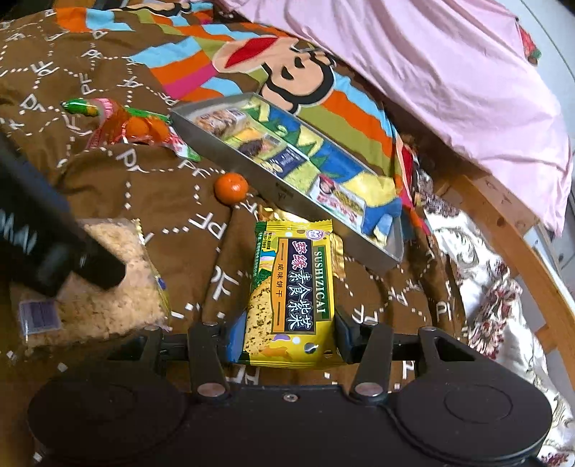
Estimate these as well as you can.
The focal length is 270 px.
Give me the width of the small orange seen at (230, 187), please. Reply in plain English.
I'd estimate 3.5 centimetres.
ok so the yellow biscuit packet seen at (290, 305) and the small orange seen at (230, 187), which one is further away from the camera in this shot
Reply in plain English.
Farther: the small orange
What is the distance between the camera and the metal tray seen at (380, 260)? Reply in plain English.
31.7 centimetres from the camera.
